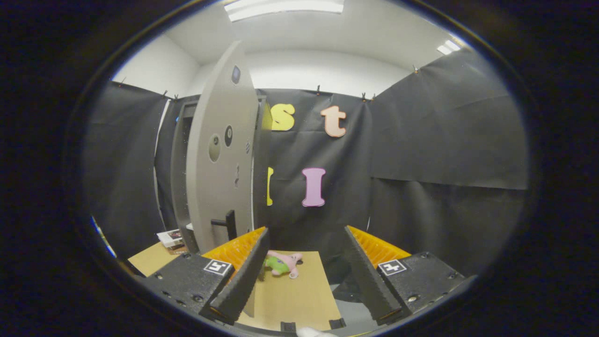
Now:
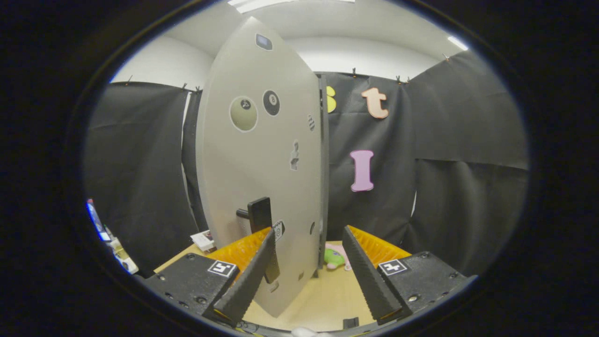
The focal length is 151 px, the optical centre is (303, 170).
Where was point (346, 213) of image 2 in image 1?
[298, 226]
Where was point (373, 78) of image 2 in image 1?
[336, 95]
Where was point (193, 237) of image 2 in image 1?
[158, 235]
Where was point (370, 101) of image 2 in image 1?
[328, 120]
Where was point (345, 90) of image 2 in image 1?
[306, 108]
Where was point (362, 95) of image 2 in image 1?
[321, 114]
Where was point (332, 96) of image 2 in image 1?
[291, 114]
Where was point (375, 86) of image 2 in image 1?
[336, 104]
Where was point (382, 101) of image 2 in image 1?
[340, 119]
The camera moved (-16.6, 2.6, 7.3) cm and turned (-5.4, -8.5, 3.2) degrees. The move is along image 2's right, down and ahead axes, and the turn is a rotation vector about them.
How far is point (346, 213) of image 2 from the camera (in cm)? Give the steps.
Same point in image 1: (298, 226)
Lens distortion: too large to triangulate
Depth: about 100.7 cm
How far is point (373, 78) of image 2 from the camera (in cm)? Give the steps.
Same point in image 1: (336, 95)
Lens distortion: too large to triangulate
Depth: about 85.1 cm
